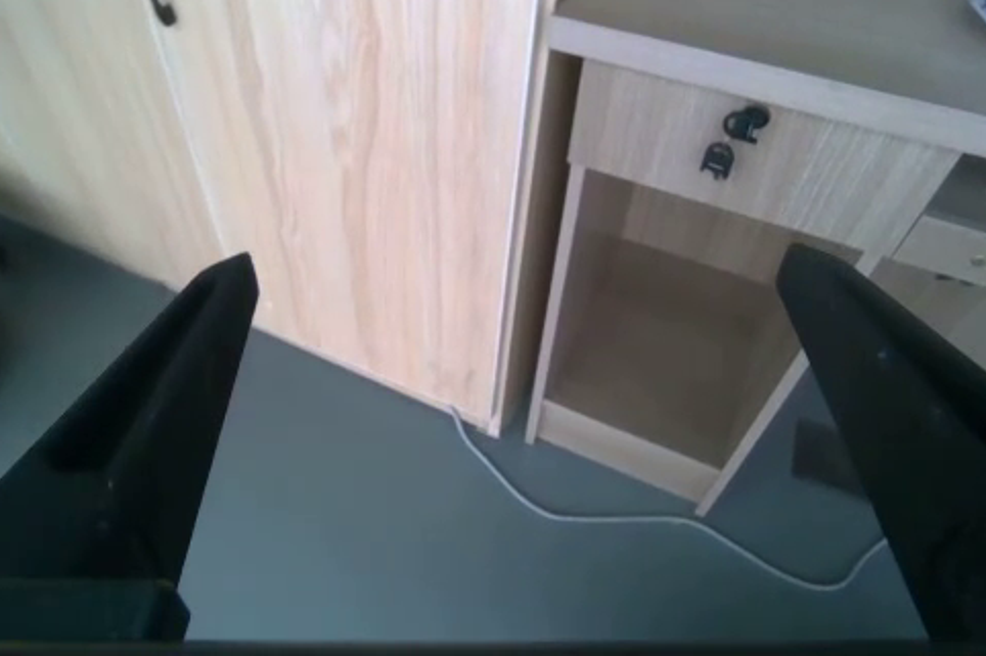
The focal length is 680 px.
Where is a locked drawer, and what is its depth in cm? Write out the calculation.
Position in the image: (831, 178)
Edges: (578, 115), (923, 204)
Span in the image = √((923 − 578)² + (204 − 115)²) = 356 px
Physical span ≈ 28.2 cm
Depth = focal length × physical span ÷ span in the image = 680 × 28.2 ÷ 356 = 53.9 cm
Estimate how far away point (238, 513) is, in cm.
97.1
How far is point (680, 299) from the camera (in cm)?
107.5
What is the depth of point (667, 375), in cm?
99.2
